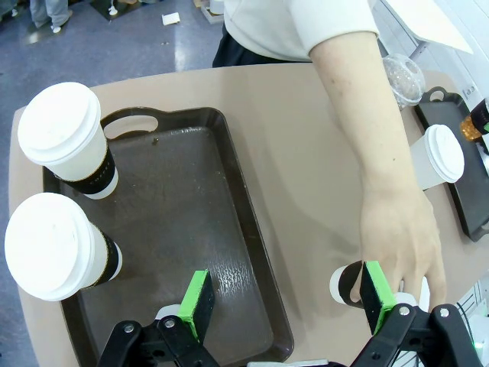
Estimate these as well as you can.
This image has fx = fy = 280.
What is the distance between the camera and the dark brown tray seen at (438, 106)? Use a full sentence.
In camera coordinates, the dark brown tray seen at (438, 106) has a depth of 0.605 m.
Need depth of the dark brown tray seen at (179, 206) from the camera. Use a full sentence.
The distance from the camera to the dark brown tray seen at (179, 206) is 0.380 m.
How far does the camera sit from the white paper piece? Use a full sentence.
From the viewpoint of this photo, the white paper piece is 1.580 m away.
